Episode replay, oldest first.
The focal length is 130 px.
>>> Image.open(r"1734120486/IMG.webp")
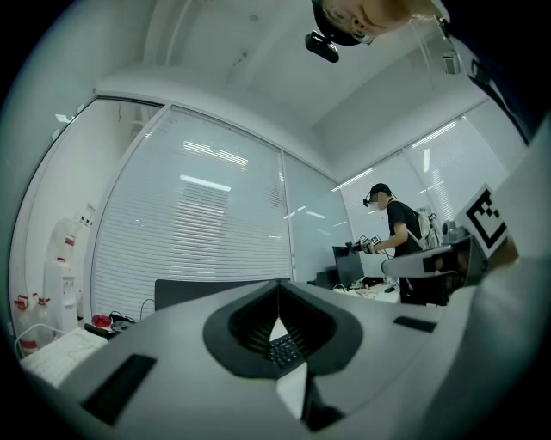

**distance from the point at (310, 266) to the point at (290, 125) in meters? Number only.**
1.92

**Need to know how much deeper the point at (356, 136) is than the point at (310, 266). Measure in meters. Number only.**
0.68

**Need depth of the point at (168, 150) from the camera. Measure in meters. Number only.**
0.66

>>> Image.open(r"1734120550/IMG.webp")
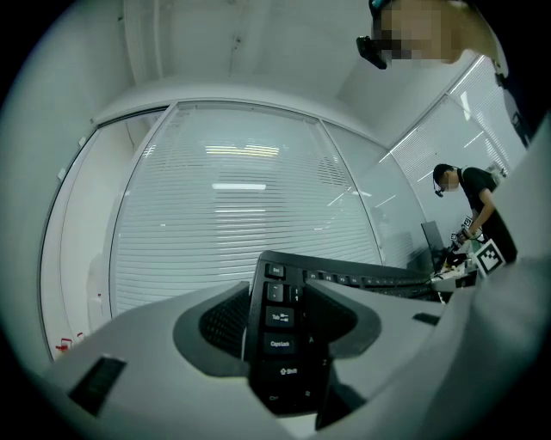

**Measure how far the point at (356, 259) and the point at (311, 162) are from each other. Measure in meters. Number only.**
0.57

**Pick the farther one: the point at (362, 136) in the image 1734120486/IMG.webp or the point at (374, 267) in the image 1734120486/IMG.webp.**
point at (362, 136) in the image 1734120486/IMG.webp

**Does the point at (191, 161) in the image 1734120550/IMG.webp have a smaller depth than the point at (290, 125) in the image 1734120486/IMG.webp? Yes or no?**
Yes

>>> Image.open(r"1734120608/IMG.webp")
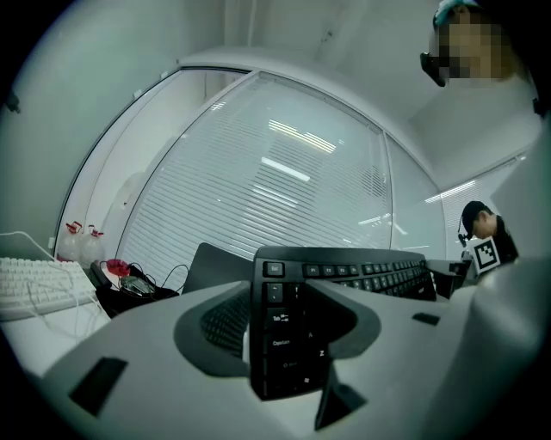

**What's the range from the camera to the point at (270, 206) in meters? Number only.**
0.48

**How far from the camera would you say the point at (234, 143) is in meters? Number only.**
0.52

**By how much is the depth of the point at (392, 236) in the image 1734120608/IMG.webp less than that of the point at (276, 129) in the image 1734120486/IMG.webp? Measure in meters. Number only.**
0.85

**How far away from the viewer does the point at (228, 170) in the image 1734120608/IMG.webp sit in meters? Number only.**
0.48

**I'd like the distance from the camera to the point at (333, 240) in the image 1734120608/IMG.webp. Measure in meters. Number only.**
0.51

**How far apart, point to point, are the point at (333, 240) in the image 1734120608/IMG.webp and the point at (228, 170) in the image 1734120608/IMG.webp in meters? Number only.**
0.52

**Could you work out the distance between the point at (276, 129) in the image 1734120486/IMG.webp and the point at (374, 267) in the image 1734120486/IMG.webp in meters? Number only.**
2.10

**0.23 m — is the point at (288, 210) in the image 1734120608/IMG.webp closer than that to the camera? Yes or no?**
No

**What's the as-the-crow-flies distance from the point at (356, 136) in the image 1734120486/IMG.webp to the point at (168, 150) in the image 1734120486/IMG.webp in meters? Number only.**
2.43

